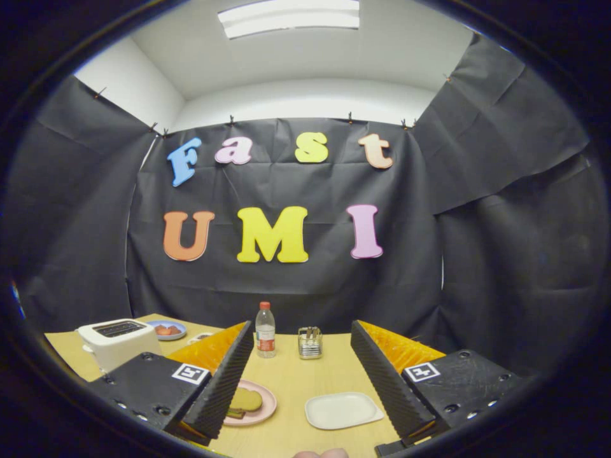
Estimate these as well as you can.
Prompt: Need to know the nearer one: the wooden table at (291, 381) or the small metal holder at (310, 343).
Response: The wooden table.

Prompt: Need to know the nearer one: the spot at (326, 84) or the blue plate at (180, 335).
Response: The blue plate at (180, 335).

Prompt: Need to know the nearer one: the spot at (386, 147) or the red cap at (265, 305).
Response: The red cap at (265, 305).

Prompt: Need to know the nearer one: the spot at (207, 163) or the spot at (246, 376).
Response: The spot at (246, 376).

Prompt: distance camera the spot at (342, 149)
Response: 110.1 centimeters.

